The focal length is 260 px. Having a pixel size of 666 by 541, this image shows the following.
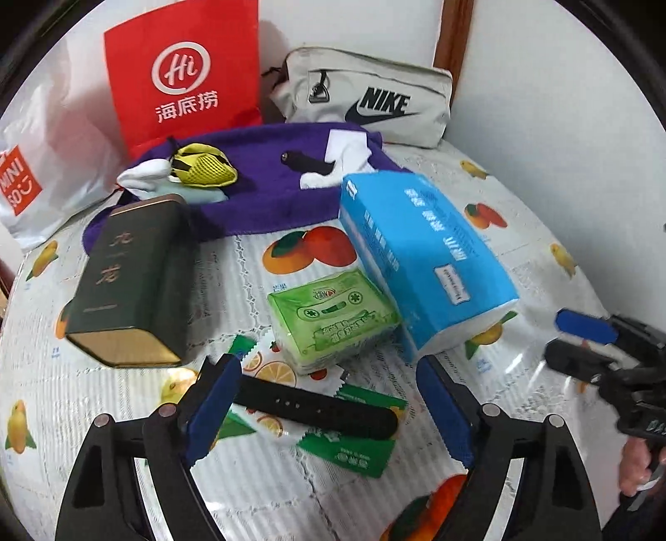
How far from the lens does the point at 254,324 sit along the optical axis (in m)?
0.181

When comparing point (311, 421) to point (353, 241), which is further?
point (353, 241)

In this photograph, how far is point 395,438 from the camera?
0.139m

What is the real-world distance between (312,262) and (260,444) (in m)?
0.150

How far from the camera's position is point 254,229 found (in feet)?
0.752

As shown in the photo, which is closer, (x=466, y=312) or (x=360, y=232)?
(x=466, y=312)

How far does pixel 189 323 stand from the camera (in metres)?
0.176

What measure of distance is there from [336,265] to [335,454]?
5.89 inches

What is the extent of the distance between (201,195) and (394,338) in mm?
224

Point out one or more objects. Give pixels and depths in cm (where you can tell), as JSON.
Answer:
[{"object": "black strap", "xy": [316, 409], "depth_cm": 13.7}, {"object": "dark tin box", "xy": [128, 283], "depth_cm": 11.8}, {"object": "purple towel", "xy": [258, 183], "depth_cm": 27.9}, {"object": "Miniso plastic bag", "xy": [37, 166]}, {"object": "red paper bag", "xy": [182, 75]}, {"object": "tabletop", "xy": [291, 500], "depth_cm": 11.2}]

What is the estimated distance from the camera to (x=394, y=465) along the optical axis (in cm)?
12.9

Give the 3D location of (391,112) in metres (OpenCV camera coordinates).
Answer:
(0.107, -0.300, 0.351)

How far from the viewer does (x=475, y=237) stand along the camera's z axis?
0.171 metres

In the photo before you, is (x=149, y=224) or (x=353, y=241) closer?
(x=149, y=224)

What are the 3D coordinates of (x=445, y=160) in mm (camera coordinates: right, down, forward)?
(215, -238, 394)

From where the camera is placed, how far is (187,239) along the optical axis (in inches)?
7.22

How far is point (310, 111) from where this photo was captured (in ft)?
1.109

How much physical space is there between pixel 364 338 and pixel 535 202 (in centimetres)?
58.9
